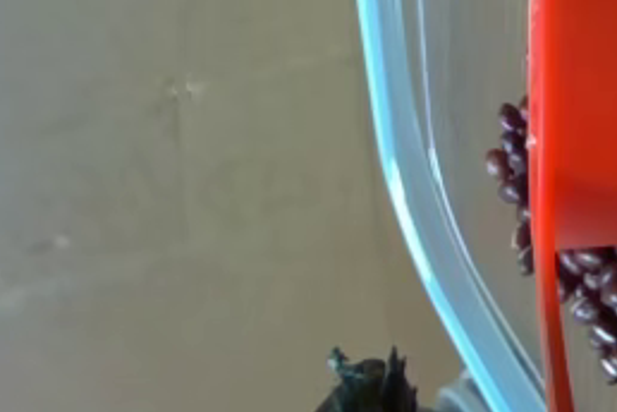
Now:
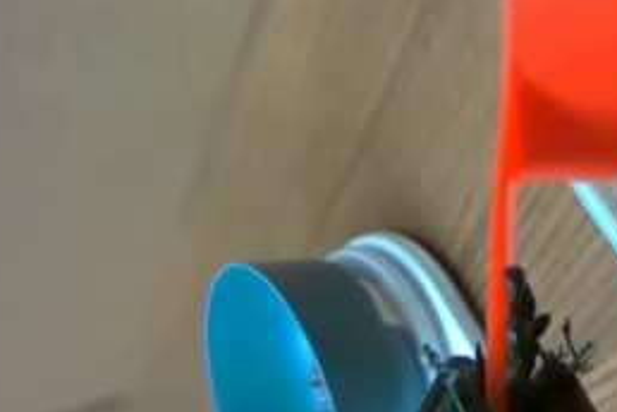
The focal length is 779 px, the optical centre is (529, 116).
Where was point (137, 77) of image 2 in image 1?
[268, 234]
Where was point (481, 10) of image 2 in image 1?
hidden
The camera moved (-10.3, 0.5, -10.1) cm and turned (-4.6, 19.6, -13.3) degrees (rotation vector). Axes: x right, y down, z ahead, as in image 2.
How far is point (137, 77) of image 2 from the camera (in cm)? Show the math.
Same point in image 1: (268, 234)
Lens distortion: small
With the camera's turn undone = (268, 234) rotated by (4.6, -19.6, 13.3) degrees = (-95, 78)
Disparity in x = -95 - 137 = -232 px
Pixels from centre = -95 - 529 = -624 px
Depth = (focal length * move right - pixels from centre * move ahead) / disparity = (779 * (-10.3) - (-624) * (-10.1)) / (-232) = (-8023.7 - 6302.4) / (-232) = -14326.1 / (-232) = 61.8 cm
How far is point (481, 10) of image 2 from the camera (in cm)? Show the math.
Same point in image 1: hidden, so can't triangulate
Depth by eye ~ 39.8 cm
